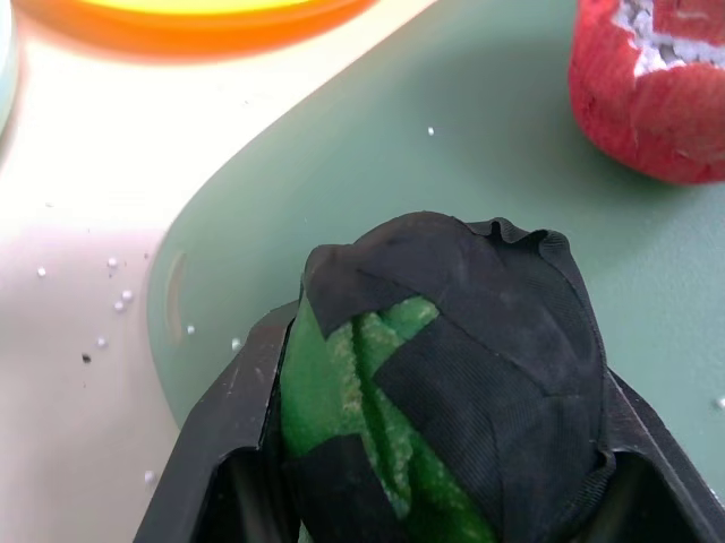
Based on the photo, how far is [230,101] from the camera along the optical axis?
0.500 feet

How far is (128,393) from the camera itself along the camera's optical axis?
10.7cm

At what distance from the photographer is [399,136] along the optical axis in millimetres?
141

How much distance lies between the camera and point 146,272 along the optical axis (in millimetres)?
122

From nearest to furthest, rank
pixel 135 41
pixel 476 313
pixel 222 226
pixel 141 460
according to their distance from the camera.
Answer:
pixel 476 313 < pixel 141 460 < pixel 222 226 < pixel 135 41

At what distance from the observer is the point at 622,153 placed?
0.117 meters

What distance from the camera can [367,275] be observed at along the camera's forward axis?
0.211ft

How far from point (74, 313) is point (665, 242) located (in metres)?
0.161

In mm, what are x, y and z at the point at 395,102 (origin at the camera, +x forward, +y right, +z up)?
(148, 11, 57)

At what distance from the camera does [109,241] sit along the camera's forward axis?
127 mm

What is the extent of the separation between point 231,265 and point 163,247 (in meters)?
0.022

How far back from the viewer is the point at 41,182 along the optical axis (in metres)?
0.137

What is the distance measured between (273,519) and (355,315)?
0.104ft

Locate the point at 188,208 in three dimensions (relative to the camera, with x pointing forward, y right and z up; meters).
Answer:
(0.131, -0.051, 0.019)

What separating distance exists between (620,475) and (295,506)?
0.045m

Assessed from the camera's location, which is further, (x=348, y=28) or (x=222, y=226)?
(x=348, y=28)

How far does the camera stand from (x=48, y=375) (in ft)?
0.361

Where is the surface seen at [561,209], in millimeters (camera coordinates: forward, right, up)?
(126, 56, 18)

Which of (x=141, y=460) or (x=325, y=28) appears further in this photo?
(x=325, y=28)

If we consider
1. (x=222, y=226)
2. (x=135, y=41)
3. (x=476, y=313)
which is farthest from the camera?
(x=135, y=41)

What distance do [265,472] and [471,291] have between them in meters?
0.038

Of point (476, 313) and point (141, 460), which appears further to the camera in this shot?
point (141, 460)

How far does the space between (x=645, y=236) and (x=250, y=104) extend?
12.9cm
